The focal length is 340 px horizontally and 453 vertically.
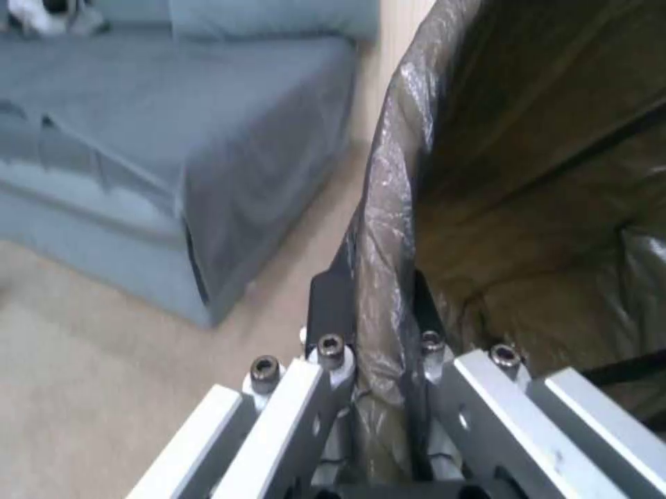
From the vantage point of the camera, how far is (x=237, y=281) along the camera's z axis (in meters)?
0.655

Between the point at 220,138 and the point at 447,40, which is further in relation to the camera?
the point at 220,138

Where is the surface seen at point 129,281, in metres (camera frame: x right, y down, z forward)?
(-0.430, 0.043, 0.718)

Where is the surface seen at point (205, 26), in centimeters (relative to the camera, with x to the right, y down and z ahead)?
(-38.9, -51.8, 102.9)

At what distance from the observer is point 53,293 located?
29.87 inches

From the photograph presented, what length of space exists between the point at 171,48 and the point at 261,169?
0.570 m

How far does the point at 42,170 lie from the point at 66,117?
111mm

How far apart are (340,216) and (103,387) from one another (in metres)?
0.619

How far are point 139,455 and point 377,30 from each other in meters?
1.001

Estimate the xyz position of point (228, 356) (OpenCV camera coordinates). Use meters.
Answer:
(-0.196, 0.143, 0.639)

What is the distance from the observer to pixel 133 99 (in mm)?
689

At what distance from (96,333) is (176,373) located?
0.671 ft

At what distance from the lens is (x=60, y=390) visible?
58.5 cm

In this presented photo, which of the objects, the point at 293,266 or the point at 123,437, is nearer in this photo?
the point at 123,437

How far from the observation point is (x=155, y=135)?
0.557m

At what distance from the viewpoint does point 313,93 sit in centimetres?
81.4

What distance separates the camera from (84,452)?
511mm

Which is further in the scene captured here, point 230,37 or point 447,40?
point 230,37

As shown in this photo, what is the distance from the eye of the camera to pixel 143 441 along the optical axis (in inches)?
20.52

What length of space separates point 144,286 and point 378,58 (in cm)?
85.4

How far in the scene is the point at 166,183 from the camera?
0.521 m

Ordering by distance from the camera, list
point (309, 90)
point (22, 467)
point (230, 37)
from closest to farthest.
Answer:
1. point (22, 467)
2. point (309, 90)
3. point (230, 37)

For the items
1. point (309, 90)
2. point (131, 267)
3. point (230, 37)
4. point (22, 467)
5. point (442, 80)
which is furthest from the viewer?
point (230, 37)
